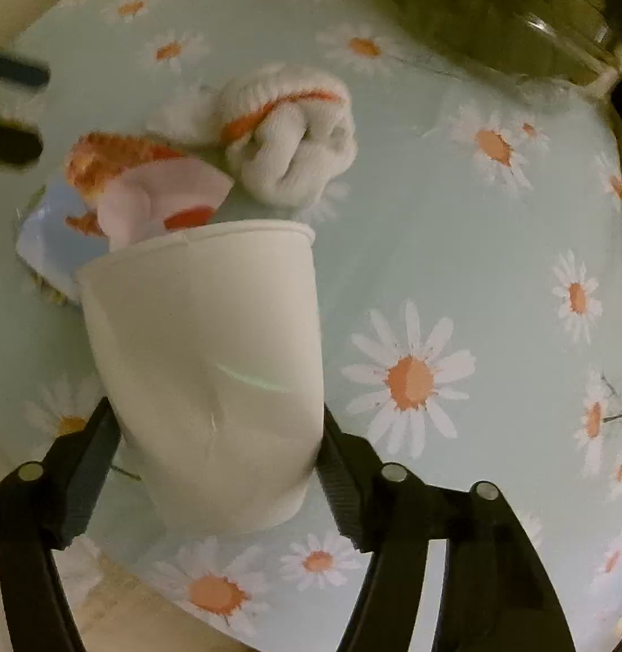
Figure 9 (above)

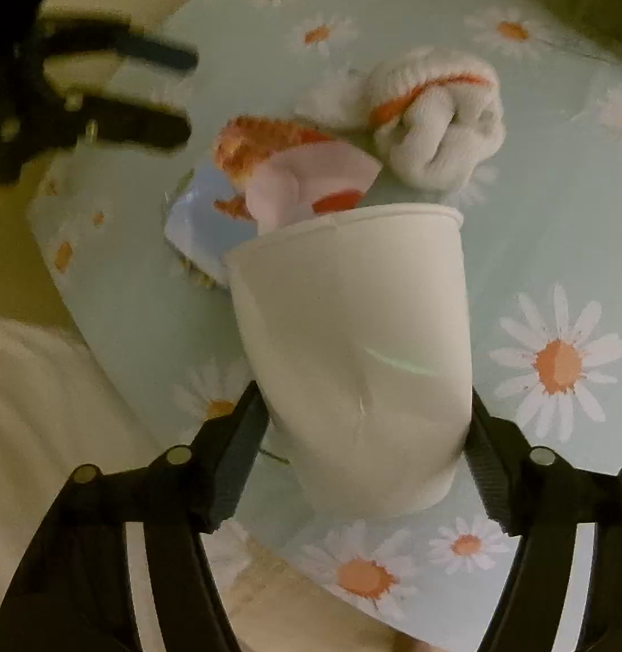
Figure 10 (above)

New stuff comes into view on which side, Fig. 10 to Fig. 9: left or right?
right

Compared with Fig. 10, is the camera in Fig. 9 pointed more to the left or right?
right

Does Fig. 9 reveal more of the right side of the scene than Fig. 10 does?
yes

